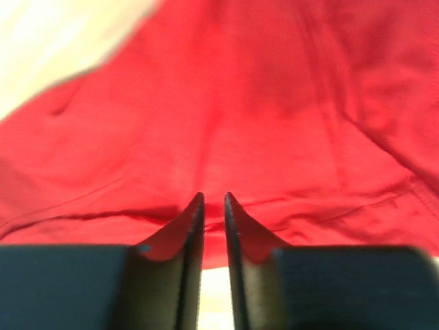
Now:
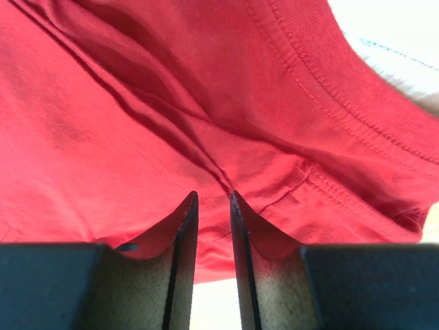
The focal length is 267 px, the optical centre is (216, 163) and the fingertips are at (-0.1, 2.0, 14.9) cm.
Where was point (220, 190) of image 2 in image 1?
[337, 184]
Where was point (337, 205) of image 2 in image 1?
[431, 216]
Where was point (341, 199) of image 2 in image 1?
[436, 211]
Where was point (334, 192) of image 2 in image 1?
[432, 205]
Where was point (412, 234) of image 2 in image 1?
out of view
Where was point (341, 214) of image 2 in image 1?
[432, 225]
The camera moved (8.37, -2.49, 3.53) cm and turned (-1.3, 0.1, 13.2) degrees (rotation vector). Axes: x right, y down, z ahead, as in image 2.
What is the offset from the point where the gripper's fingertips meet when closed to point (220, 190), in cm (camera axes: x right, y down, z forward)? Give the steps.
Same point in image 1: (337, 184)
Lens distortion: small
Without the rotation = (337, 184) rotated by (1.3, -0.1, -13.2) degrees = (337, 150)
Disparity in x = 337 - 220 = 117 px
Pixels from centre = 337 - 216 = 121 px
Depth = (focal length * move right - pixels from centre * move ahead) / disparity = (267 * 8.37 - 121 * 3.53) / 117 = (2234.79 - 427.13) / 117 = 1807.66 / 117 = 15.5 cm
Right of the camera = (x - centre x) * depth / focal length = (220 - 216) * 15.5 / 267 = 0.2 cm
Down from the camera = (y - centre y) * depth / focal length = (190 - 163) * 15.5 / 267 = 1.6 cm
From the fingertips = (right, down, depth) - fingertips = (0.2, 1.6, 15.5) - (-0.1, 2.0, 14.9) = (0.3, -0.4, 0.6) cm
Between the fingers? maybe
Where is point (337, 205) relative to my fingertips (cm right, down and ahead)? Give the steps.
Same point in image 1: (431, 216)
Lens distortion: small
Without the rotation = (431, 216) rotated by (1.3, -0.1, -13.2) degrees = (435, 160)
Disparity in x = 435 - 337 = 98 px
Pixels from centre = 435 - 216 = 219 px
Depth = (focal length * move right - pixels from centre * move ahead) / disparity = (267 * 8.37 - 219 * 3.53) / 98 = (2234.79 - 773.07) / 98 = 1461.72 / 98 = 14.9 cm
Right of the camera = (x - centre x) * depth / focal length = (337 - 216) * 14.9 / 267 = 6.8 cm
Down from the camera = (y - centre y) * depth / focal length = (205 - 163) * 14.9 / 267 = 2.3 cm
From the fingertips = (right, down, depth) - fingertips = (6.8, 2.3, 14.9) - (-0.1, 2.0, 14.9) = (6.9, 0.3, 0.0) cm
Between the fingers? no
